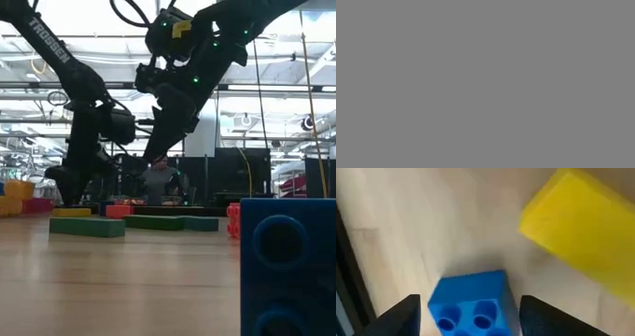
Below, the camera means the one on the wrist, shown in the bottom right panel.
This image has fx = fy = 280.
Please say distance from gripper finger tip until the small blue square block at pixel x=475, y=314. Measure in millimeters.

Distance is 6 mm.

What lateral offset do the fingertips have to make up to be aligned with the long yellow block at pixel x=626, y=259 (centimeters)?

It's 4.4 cm right.

